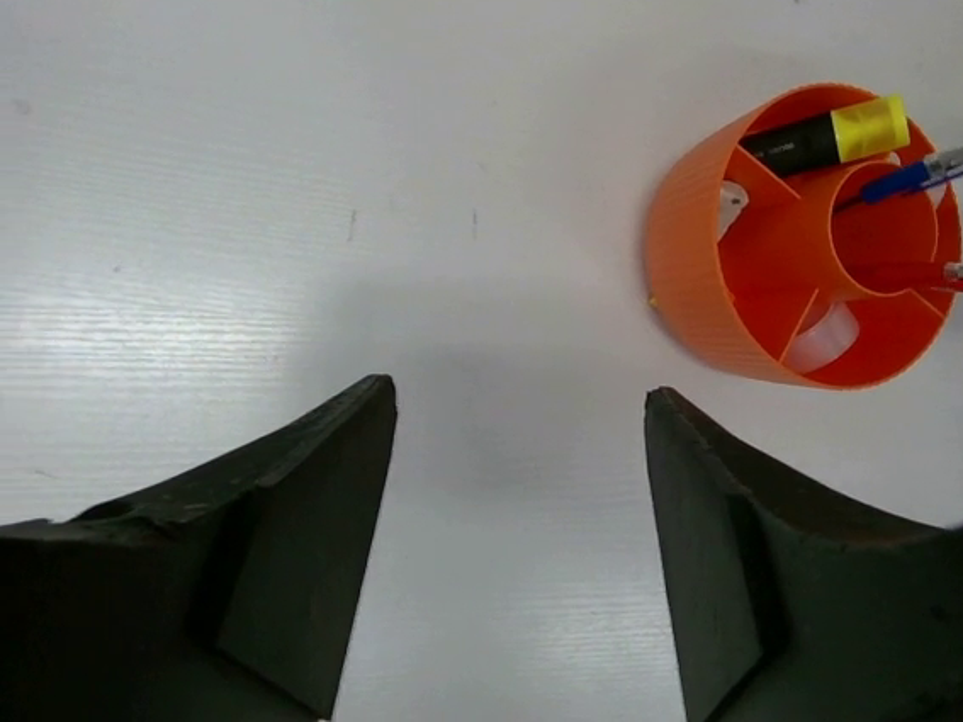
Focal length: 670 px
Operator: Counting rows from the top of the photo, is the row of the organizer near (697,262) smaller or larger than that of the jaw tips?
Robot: The row number is smaller for the organizer near (697,262).
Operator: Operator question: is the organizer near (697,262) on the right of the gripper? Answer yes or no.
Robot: yes
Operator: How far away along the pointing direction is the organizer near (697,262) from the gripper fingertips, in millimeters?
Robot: Around 143mm to go.
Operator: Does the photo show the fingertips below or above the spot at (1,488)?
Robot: In the photo, the fingertips are above the spot at (1,488).
